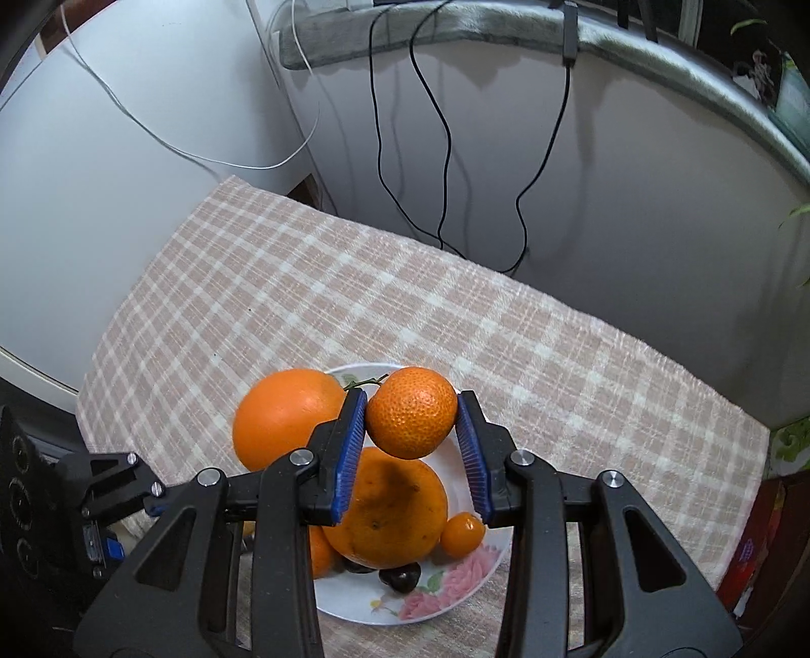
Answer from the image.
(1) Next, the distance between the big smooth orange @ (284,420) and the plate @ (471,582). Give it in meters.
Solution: Approximately 0.144m.
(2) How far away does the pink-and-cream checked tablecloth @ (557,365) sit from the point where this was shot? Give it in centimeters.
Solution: Roughly 21.6cm from the viewpoint.
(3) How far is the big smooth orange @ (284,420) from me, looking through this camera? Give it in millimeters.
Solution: I'd estimate 141mm.
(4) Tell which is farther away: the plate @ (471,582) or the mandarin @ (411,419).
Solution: The plate is more distant.
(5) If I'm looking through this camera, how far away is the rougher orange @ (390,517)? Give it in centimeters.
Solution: About 13.1cm from the camera.
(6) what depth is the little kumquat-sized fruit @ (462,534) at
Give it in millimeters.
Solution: That's 140mm.
